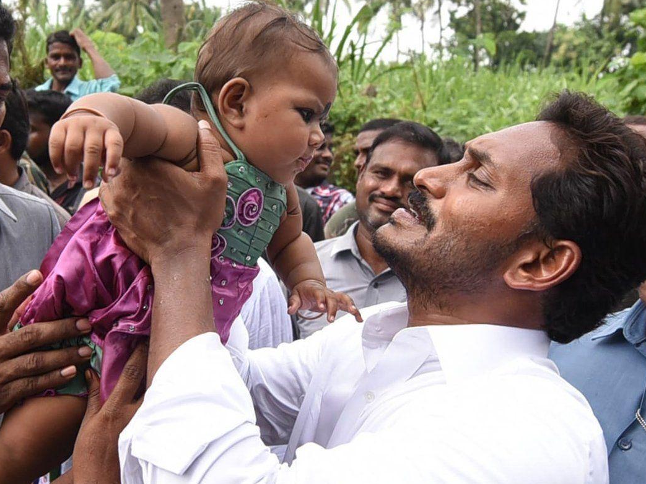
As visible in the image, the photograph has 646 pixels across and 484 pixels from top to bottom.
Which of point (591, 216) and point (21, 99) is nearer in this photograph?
point (591, 216)

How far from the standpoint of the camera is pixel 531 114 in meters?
10.7

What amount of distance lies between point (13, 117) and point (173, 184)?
2817mm

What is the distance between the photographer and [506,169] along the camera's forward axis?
2.01 meters

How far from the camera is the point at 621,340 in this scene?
2.67 m

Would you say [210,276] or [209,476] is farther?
[210,276]

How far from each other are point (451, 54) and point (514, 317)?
13254mm

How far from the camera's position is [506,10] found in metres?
38.8

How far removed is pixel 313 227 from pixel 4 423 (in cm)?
393

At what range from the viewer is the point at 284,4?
9.51m

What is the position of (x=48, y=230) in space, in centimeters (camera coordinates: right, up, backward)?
(-108, 4, -280)

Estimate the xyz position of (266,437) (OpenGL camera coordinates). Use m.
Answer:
(-0.19, -0.67, -2.43)

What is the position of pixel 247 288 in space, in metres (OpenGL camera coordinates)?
(-0.23, -0.14, -2.13)

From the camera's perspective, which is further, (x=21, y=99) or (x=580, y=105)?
(x=21, y=99)

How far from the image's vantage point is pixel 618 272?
1.98 m

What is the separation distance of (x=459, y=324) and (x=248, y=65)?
1.00 meters

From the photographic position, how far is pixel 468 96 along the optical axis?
39.1 feet

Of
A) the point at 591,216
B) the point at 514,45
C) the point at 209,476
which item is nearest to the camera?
the point at 209,476

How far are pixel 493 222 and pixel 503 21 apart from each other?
130 feet

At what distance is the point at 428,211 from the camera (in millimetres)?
2060

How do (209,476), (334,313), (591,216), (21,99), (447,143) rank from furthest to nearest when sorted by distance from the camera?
(447,143), (21,99), (334,313), (591,216), (209,476)

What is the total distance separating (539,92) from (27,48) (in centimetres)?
838

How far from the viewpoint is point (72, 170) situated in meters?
1.42
